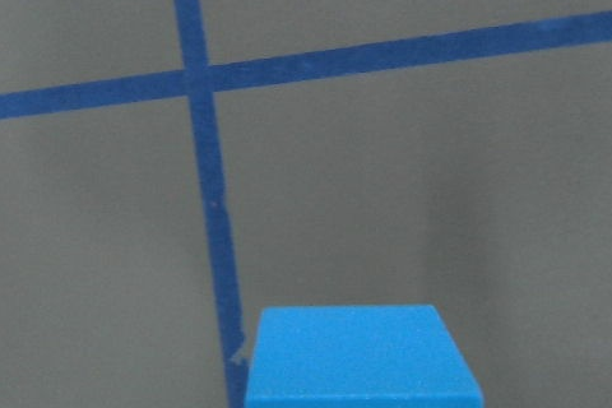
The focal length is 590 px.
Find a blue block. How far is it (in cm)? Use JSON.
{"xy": [337, 371], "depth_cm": 12.9}
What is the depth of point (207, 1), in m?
0.223
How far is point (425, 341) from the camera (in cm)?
14.2
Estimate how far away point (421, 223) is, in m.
0.212
